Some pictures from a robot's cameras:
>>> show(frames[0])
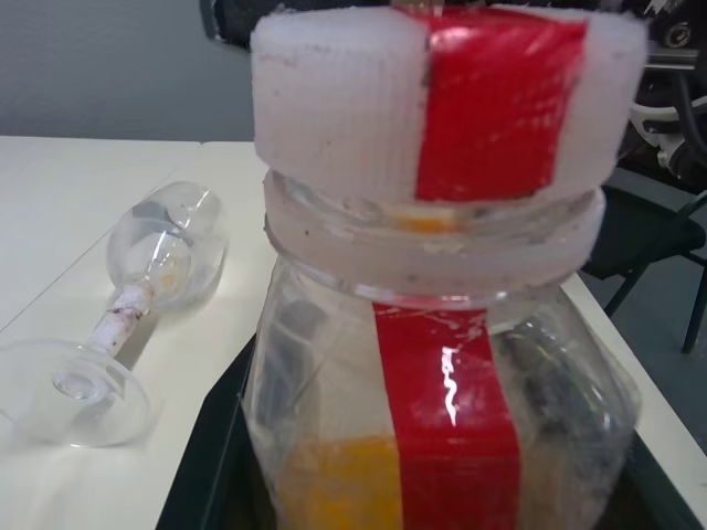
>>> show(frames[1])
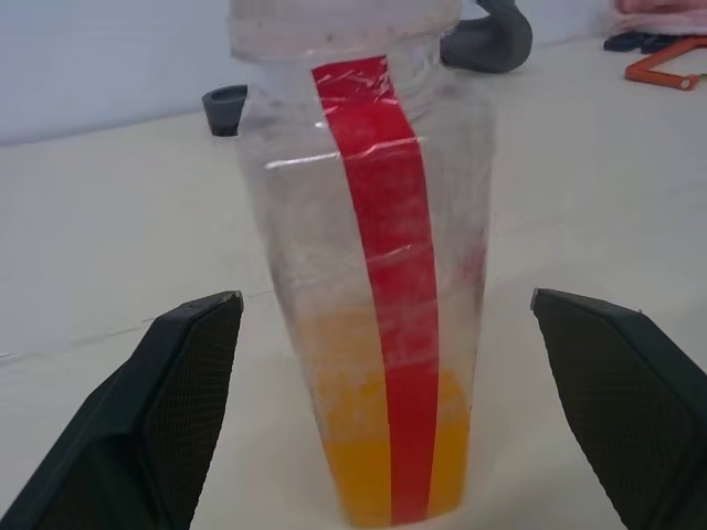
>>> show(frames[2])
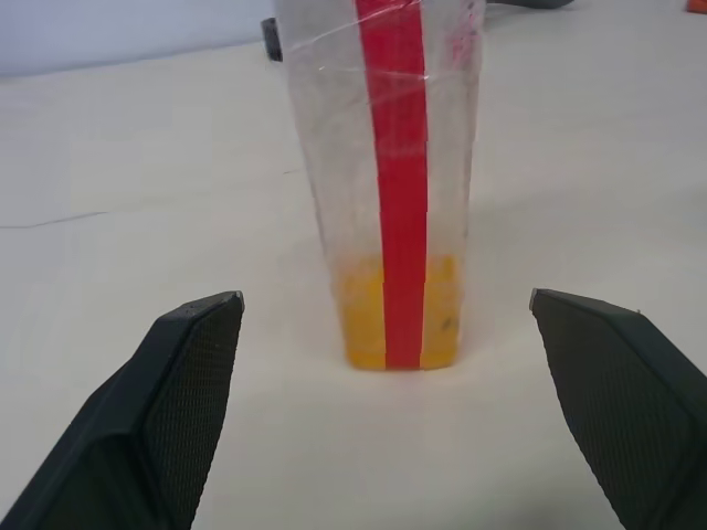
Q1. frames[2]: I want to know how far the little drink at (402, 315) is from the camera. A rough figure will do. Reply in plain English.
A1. About 14cm.

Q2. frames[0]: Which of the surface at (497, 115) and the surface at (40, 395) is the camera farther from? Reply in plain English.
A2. Probably the surface at (40, 395).

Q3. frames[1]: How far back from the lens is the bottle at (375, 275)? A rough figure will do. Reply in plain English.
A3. Its depth is about 8cm.

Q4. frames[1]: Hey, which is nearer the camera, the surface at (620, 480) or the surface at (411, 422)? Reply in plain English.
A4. The surface at (620, 480) is the nearer one.

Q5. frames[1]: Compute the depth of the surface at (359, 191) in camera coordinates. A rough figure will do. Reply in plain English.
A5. It's 7cm away.

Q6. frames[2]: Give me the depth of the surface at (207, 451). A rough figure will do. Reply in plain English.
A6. 8cm, roughly.

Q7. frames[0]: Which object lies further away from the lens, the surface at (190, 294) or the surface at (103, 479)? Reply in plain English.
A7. The surface at (190, 294), I'd say.

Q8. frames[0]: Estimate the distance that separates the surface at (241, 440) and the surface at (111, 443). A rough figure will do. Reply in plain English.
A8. Around 21cm, point to point.

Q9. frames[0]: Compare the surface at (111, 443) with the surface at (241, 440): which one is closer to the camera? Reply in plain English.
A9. I'd say the surface at (241, 440).

